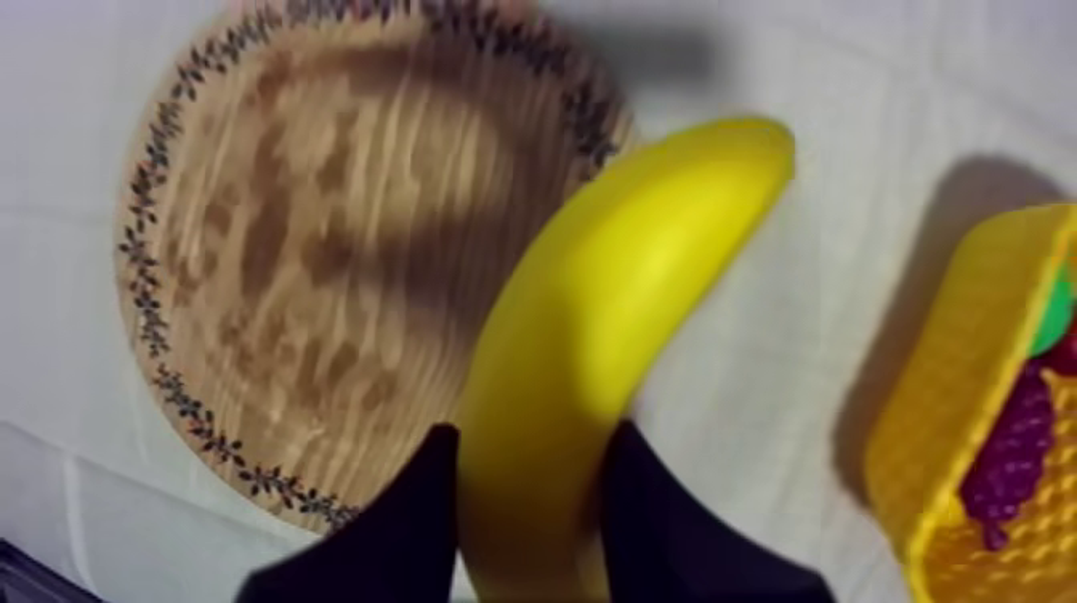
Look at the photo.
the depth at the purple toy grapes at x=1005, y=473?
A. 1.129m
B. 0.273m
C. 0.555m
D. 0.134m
B.

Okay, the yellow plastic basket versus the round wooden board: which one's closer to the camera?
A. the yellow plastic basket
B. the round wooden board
A.

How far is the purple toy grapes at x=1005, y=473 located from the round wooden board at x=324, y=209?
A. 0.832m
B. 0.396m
B.

